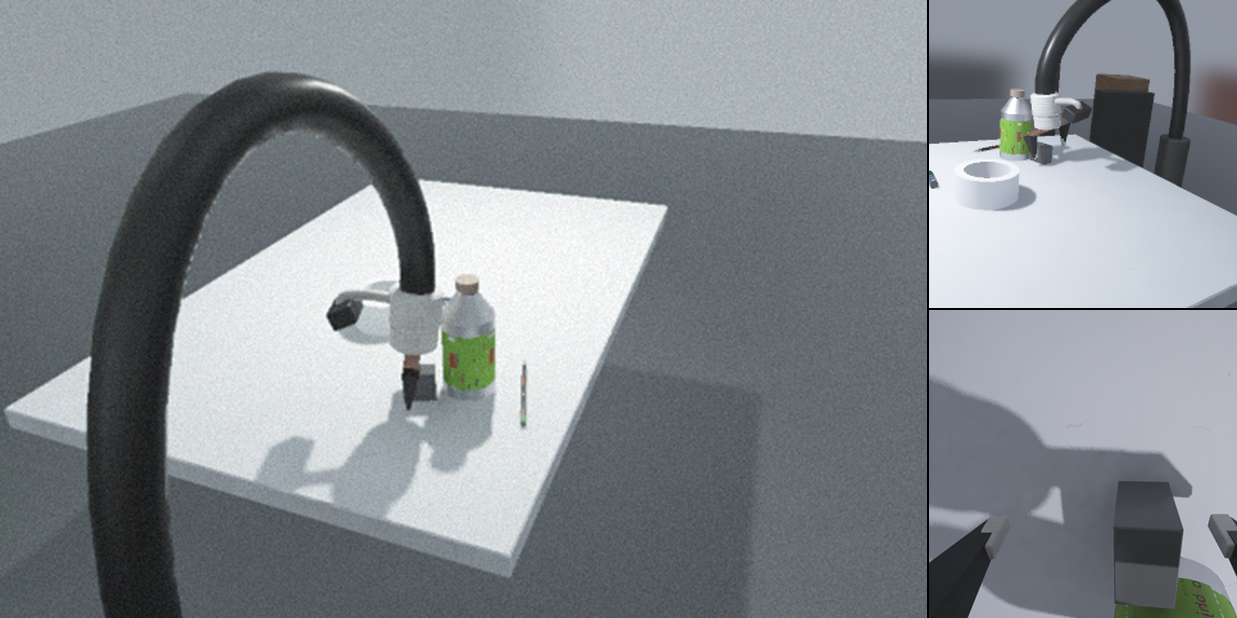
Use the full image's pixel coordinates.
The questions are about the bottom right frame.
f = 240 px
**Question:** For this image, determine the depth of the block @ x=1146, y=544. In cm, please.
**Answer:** 8.9

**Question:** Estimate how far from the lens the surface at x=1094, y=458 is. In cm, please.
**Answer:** 12.2

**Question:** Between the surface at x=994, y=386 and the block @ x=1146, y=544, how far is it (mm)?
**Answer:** 98

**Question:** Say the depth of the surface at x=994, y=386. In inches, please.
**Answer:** 4.6

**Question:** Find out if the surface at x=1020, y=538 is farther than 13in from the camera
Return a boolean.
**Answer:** False

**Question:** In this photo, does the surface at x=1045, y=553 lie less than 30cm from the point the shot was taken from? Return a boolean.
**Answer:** True

